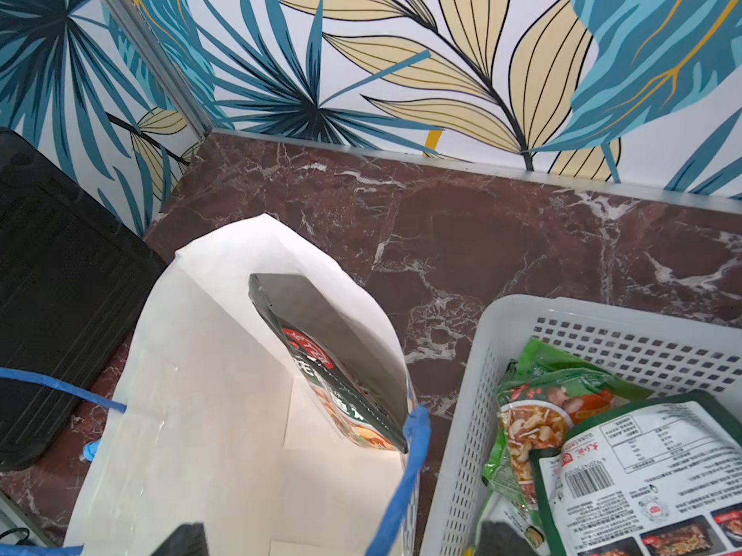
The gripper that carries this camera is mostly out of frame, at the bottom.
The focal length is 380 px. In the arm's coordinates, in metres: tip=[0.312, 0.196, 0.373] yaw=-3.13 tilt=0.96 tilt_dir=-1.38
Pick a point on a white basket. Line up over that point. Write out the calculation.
White basket: at (627, 341)
Going straight down, the gripper lands at: (423, 536)
Error right in the image ~ 0.205 m
Error up in the image ~ 0.151 m
Image right, in the arm's axes = (cos(yaw), sin(yaw)) = (cos(-3.13), sin(-3.13)) = (-1.000, -0.012)
Image up, in the arm's axes = (-sin(yaw), cos(yaw)) = (0.012, -1.000)
Move = error right * image right + error up * image up = 0.205 * (-1.000, -0.012) + 0.151 * (0.012, -1.000) = (-0.203, -0.153) m
New position = tip + move = (0.312, 0.196) + (-0.203, -0.153) = (0.109, 0.043) m
Distance to move = sqrt((-0.203)**2 + (-0.153)**2) = 0.254 m
Already lined up (within 0.02 m)? 0.254 >= 0.02, so no
